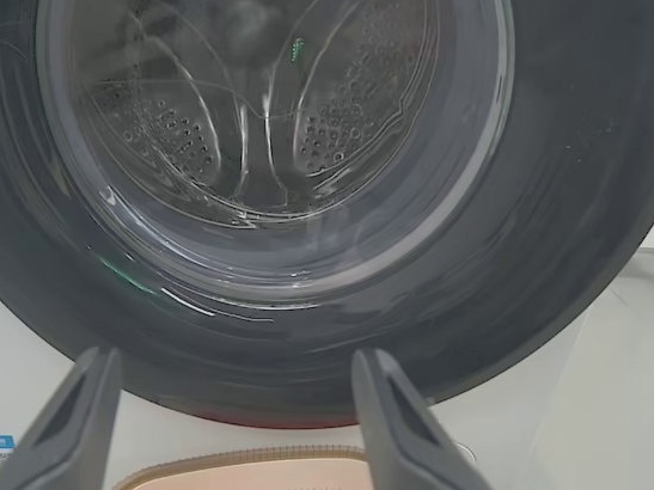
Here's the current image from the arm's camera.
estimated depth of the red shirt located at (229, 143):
not in this picture
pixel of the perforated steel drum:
(165, 126)
